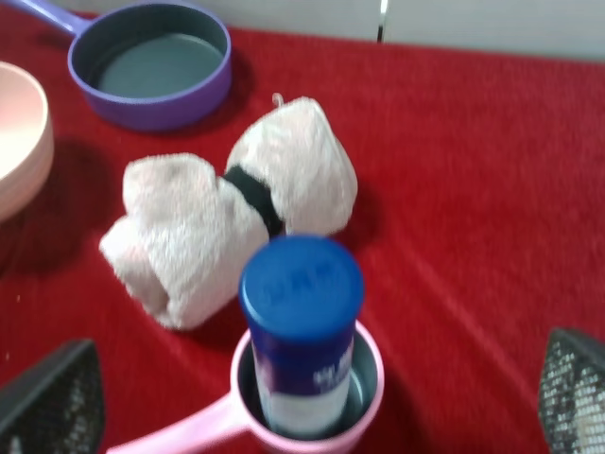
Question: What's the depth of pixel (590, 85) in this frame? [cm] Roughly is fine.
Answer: 54 centimeters.

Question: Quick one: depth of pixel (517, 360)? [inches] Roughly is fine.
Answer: 15 inches.

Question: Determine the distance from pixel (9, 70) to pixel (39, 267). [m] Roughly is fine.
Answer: 0.15 meters.

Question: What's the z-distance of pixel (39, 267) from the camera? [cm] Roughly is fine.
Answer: 42 centimeters.

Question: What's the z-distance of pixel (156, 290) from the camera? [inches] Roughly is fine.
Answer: 14 inches.

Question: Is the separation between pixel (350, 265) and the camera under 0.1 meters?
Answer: Nope.

